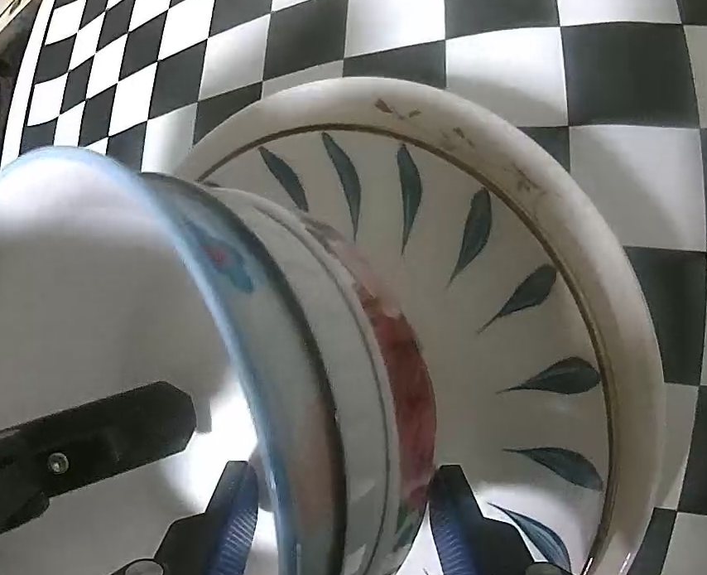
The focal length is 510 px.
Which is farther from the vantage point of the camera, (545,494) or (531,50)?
(531,50)

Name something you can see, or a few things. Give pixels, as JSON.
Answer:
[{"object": "leaf plate", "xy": [510, 245]}]

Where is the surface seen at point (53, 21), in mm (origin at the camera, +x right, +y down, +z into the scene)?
(-248, -233, 335)

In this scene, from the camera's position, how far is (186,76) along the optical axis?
0.781ft

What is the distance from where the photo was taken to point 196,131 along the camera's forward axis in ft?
0.753

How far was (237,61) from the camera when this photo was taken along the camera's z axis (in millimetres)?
219

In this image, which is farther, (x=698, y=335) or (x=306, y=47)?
(x=306, y=47)

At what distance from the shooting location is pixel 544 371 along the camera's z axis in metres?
0.113

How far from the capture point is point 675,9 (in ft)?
0.401

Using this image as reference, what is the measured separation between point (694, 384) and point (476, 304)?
6.9 cm

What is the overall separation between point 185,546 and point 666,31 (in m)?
0.188

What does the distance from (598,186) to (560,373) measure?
2.43 inches

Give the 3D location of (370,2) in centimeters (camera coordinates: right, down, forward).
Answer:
(0.7, -11.4, 18.2)

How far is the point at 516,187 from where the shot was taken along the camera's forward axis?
0.362ft

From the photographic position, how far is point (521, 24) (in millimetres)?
151

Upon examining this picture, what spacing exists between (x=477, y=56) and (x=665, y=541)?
0.165 meters

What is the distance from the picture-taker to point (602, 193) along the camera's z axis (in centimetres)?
13.6

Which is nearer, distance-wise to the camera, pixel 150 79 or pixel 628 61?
pixel 628 61
